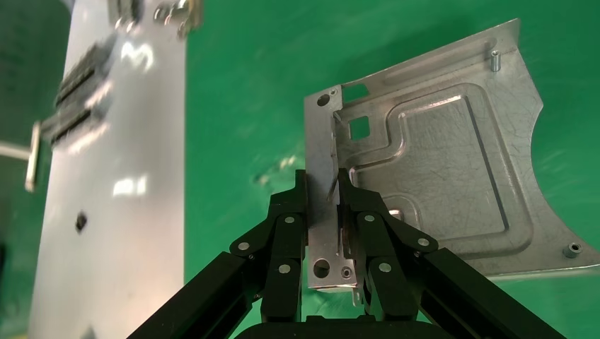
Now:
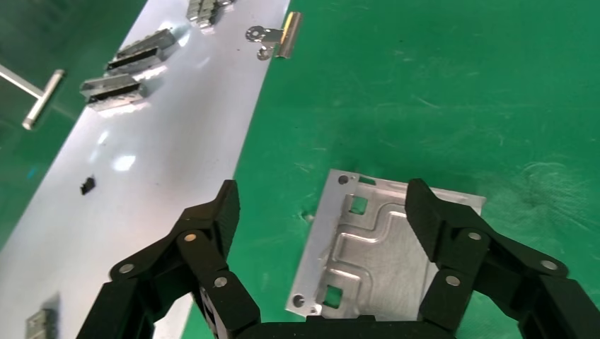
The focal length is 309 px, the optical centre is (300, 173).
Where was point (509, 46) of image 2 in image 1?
out of view
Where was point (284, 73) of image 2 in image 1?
[203, 43]
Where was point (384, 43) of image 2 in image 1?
out of view
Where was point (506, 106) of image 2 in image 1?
out of view
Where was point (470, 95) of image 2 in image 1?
out of view
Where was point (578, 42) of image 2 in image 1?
out of view
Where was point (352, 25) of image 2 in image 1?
out of view
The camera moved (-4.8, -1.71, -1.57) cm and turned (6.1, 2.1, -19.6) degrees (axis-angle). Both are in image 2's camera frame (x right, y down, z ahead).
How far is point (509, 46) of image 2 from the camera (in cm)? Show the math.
Match in image 1: out of view, so can't triangulate
Depth by eye ≈ 27.7 cm
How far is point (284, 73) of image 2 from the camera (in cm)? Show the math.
Match in image 1: (203, 43)
Lens distortion: small
With the camera's turn undone = (203, 43) rotated by (-6.1, -2.1, 19.6) degrees = (237, 53)
Parallax in x = 237 − 284 = -47 px
Pixels from centre = 237 − 300 = -63 px
Depth = (focal length × move right − pixels from centre × move ahead) / parallax = (309 × (-4.8) − (-63) × (-1.57)) / (-47) = (-1483.2 − 98.91) / (-47) = -1582.11 / (-47) = 33.7 cm
